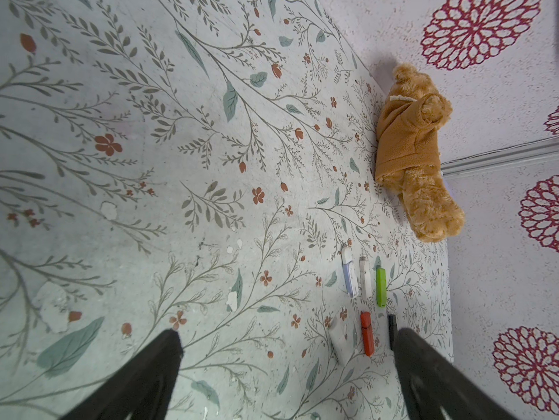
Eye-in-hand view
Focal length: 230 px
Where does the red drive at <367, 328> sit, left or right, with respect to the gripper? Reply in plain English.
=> Horizontally, the red drive at <367, 328> is offset from the gripper to the right.
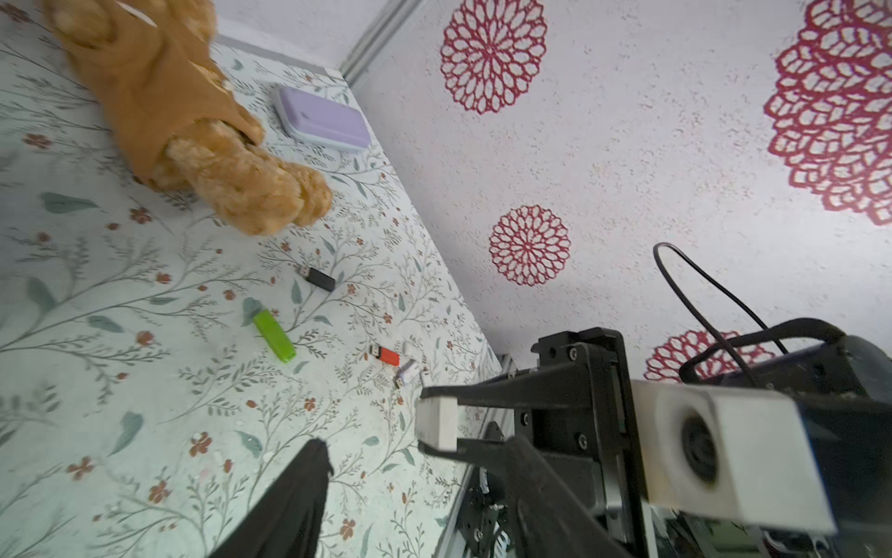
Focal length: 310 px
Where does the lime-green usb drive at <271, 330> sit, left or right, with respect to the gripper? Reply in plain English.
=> Horizontally, the lime-green usb drive at <271, 330> is offset from the gripper to the left.
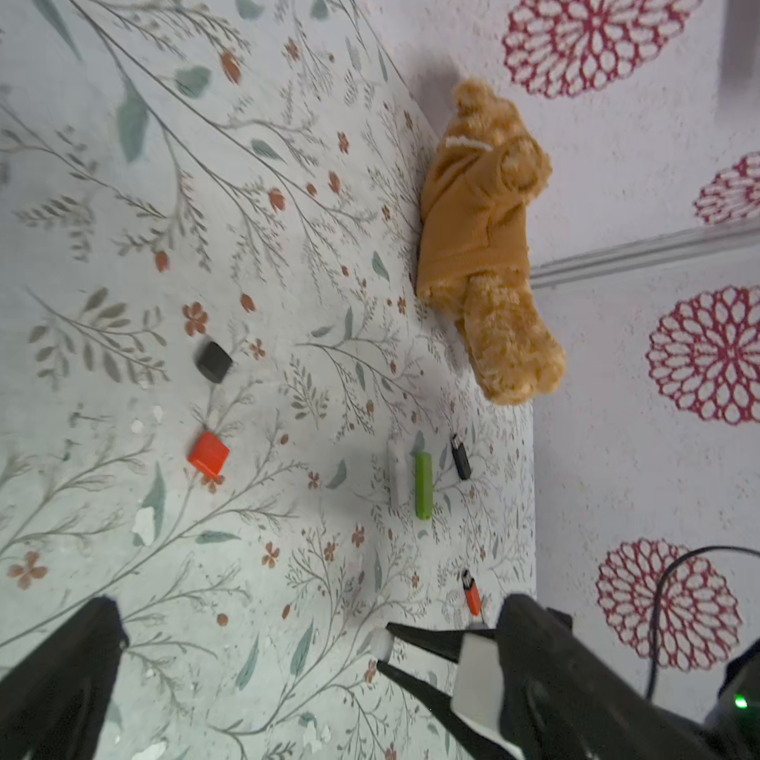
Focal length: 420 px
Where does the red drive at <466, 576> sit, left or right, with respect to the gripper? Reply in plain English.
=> Horizontally, the red drive at <466, 576> is offset from the gripper to the right.
